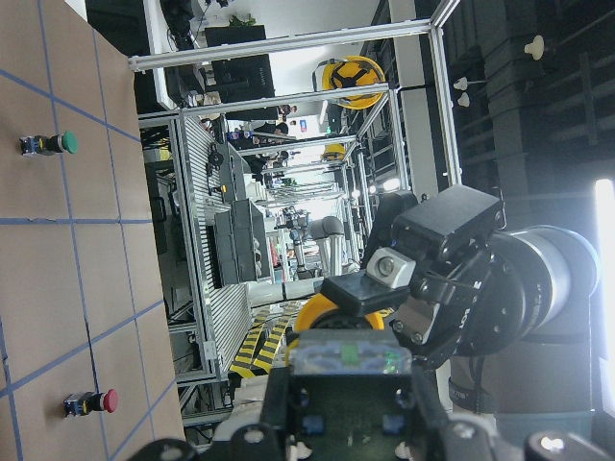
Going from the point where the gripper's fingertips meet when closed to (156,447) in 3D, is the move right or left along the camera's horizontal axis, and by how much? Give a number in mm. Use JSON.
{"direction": "left", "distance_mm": 48}

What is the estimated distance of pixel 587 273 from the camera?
1.185ft

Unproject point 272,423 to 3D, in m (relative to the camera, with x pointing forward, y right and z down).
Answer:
(0.120, -0.010, 0.051)

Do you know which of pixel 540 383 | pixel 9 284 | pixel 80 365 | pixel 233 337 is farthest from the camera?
pixel 233 337

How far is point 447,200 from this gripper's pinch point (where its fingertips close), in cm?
10.9

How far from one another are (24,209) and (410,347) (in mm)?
713

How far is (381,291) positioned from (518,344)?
237 millimetres

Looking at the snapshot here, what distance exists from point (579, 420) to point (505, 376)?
6.3 cm

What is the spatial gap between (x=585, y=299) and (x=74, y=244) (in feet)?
2.772

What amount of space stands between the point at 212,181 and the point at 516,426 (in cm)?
219.1

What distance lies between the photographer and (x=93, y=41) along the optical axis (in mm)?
1077

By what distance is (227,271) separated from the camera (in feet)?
7.282

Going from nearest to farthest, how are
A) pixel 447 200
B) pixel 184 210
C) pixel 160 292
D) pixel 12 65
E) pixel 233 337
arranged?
pixel 447 200 → pixel 12 65 → pixel 160 292 → pixel 184 210 → pixel 233 337

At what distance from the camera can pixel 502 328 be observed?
0.858 feet

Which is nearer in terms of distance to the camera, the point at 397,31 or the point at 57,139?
the point at 57,139

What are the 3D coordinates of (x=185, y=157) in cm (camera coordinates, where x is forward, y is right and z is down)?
(192.3, -53.6, -32.1)

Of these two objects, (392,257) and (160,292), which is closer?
(392,257)

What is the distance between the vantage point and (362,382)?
128 mm

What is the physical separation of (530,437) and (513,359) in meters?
0.286

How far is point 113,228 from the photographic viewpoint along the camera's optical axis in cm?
105.4

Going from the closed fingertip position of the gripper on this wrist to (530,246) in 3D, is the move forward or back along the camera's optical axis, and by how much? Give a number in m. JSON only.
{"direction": "forward", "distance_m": 0.135}

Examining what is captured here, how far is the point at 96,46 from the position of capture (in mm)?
1093

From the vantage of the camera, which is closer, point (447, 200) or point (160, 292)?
point (447, 200)

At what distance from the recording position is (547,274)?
292mm

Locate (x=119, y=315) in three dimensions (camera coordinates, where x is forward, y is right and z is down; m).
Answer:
(1.020, -0.436, 0.191)

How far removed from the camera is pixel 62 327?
78.1 centimetres

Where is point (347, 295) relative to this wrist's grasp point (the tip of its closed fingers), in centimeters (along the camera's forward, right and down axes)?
(1.7, 0.2, -3.2)
